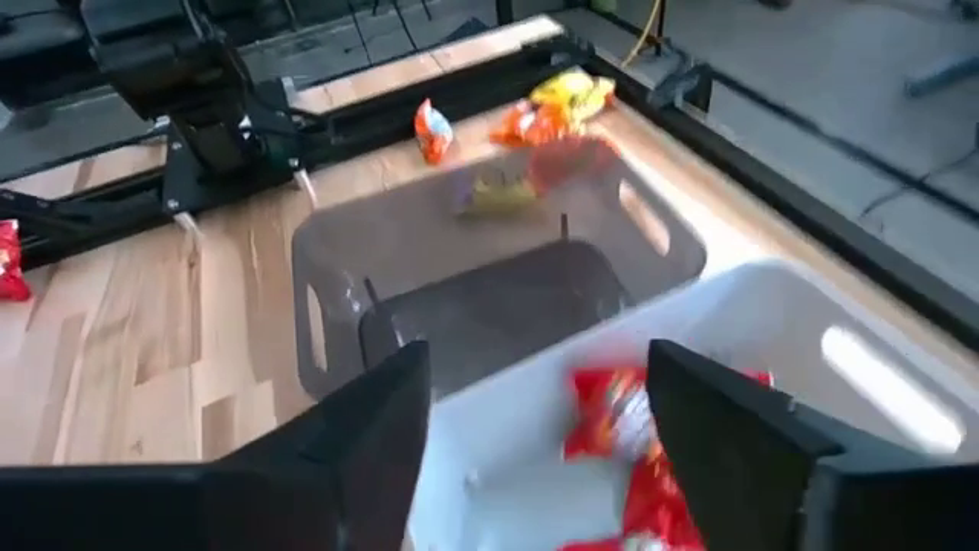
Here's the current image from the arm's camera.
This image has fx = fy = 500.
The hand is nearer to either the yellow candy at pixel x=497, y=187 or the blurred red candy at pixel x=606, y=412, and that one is the blurred red candy.
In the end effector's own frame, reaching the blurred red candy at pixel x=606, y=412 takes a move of 3.8 cm right, 8.0 cm down and 9.2 cm forward.
